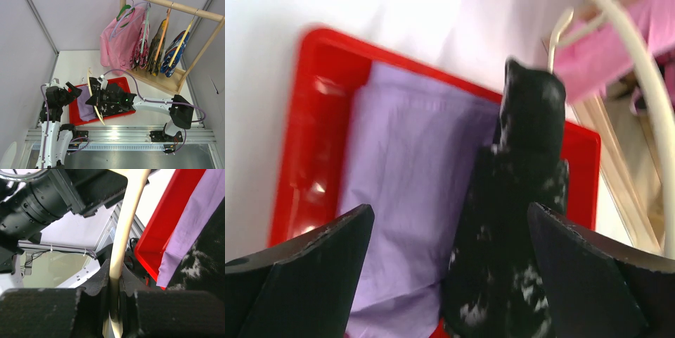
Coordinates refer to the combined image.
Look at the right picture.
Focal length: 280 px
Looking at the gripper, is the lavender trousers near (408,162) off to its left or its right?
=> left
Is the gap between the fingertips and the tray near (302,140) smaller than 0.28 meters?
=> yes
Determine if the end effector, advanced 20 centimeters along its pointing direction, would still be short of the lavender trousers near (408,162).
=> no
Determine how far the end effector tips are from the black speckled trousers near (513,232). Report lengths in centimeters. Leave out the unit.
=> 11
